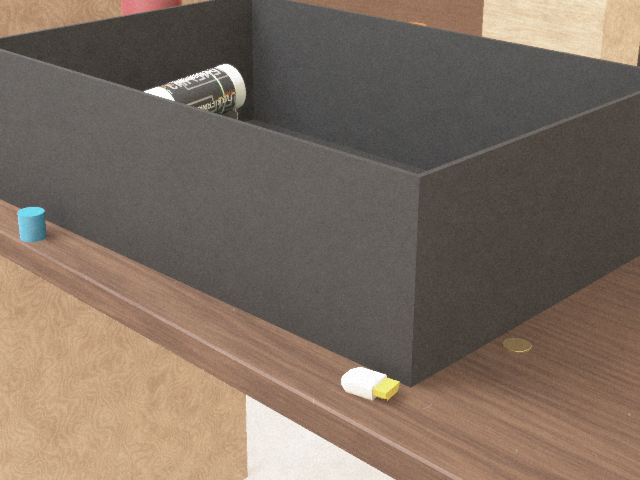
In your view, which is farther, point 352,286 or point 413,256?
point 352,286

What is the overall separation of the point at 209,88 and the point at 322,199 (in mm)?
406

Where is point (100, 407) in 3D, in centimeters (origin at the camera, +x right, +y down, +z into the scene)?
(-34.8, 26.5, 176.4)

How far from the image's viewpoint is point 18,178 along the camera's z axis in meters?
1.176

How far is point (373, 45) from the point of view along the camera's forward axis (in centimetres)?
130.5

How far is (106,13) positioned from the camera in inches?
61.61

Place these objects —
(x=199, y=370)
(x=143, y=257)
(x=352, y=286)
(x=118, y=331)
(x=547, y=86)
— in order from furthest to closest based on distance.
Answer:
1. (x=199, y=370)
2. (x=118, y=331)
3. (x=547, y=86)
4. (x=143, y=257)
5. (x=352, y=286)

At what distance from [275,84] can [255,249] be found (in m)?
0.549

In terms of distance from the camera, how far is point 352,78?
134.3 centimetres

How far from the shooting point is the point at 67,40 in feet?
4.077

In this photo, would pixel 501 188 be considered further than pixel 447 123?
No

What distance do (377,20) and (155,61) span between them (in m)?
0.273

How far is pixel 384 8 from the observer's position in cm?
450.4

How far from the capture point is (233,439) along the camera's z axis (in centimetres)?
200.8

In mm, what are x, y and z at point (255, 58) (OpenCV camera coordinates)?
(-84, -237, 1454)

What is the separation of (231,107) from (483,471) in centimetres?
62.6

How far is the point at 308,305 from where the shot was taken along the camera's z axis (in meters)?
0.906
